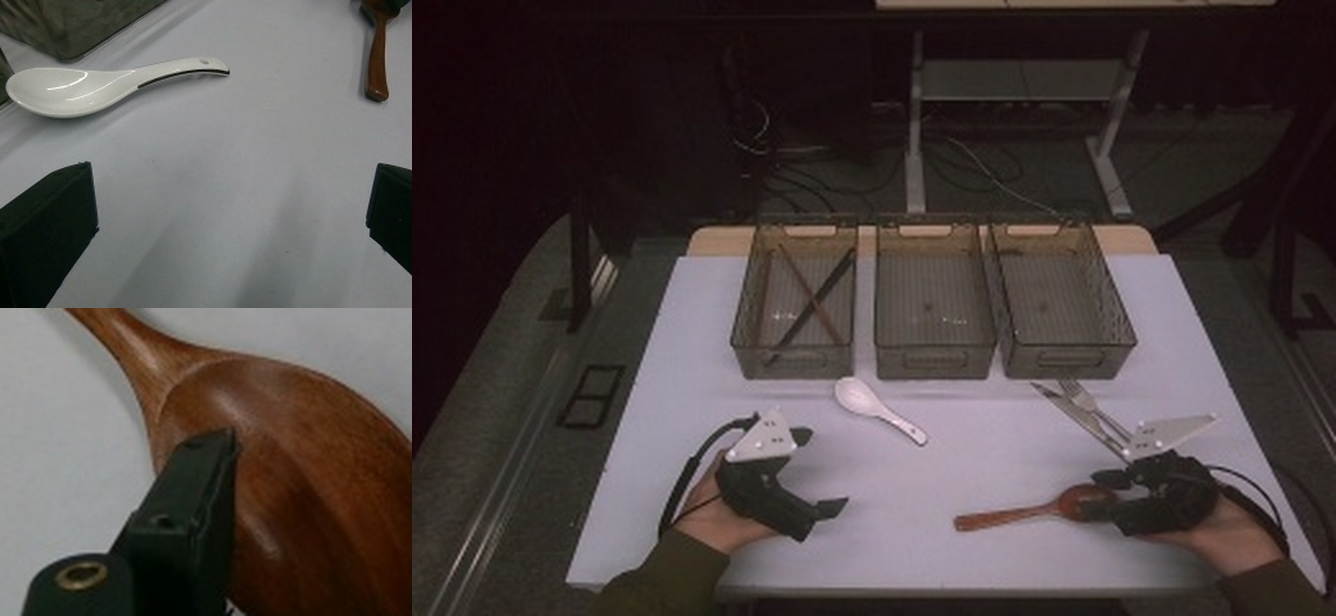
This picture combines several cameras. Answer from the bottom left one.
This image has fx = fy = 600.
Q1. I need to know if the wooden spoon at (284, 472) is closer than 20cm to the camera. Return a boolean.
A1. True

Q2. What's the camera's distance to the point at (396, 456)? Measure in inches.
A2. 3.6in from the camera.

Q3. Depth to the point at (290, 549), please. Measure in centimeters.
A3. Its depth is about 9.1cm.

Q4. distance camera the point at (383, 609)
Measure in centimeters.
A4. Looks like 8.5cm.

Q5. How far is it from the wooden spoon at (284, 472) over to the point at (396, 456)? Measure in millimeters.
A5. Roughly 18mm.

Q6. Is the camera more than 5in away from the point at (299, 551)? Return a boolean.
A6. False

